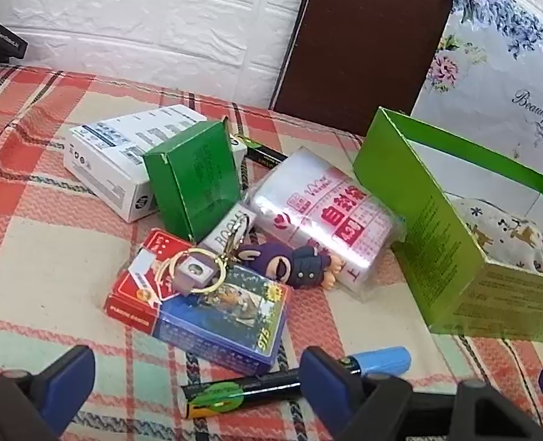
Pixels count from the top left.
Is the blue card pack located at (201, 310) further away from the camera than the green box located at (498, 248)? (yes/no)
No.
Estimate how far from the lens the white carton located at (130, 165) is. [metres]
0.258
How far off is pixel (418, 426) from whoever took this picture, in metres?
0.090
